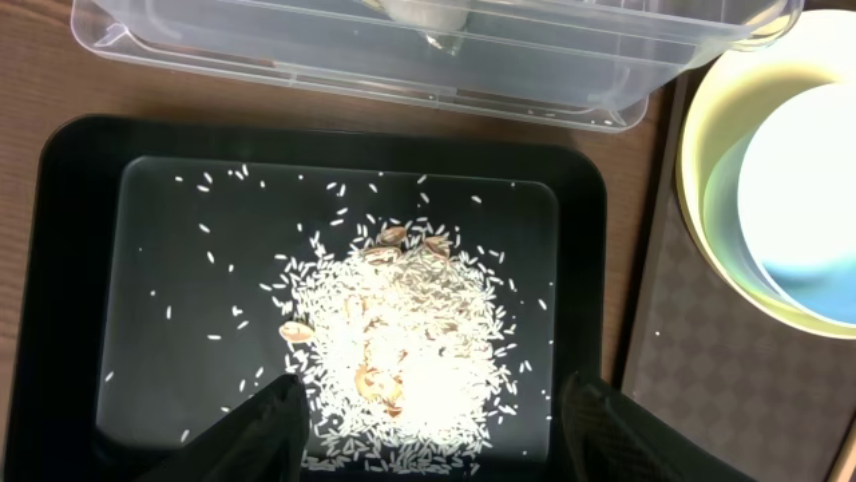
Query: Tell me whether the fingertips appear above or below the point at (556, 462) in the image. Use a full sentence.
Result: In the image, the fingertips are above the point at (556, 462).
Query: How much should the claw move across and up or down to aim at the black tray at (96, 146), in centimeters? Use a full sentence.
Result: Centering the claw on the black tray means moving it 16.8 centimeters to the left and 2.0 centimeters up.
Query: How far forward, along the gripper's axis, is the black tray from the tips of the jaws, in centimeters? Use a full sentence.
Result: Counting only the direction the gripper points, the black tray is ahead of the jaw tips by 14.4 centimeters.
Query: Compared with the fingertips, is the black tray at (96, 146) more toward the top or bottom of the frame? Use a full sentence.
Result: The black tray at (96, 146) is nearer the top of the frame than the fingertips.
